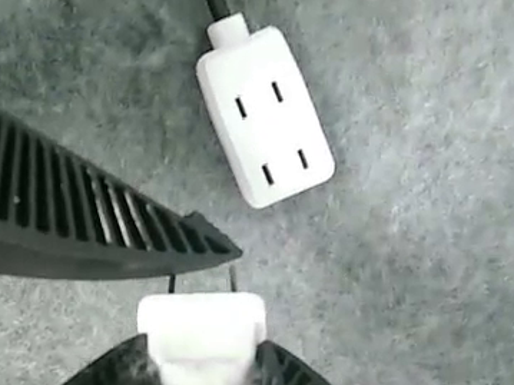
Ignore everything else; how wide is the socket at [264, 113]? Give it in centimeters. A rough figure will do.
about 3 cm

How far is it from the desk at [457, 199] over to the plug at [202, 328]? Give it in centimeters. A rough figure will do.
about 14 cm

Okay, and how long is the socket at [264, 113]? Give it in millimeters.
about 57 mm

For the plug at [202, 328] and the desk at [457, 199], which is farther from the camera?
the desk

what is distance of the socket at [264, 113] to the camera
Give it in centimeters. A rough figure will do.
about 20 cm

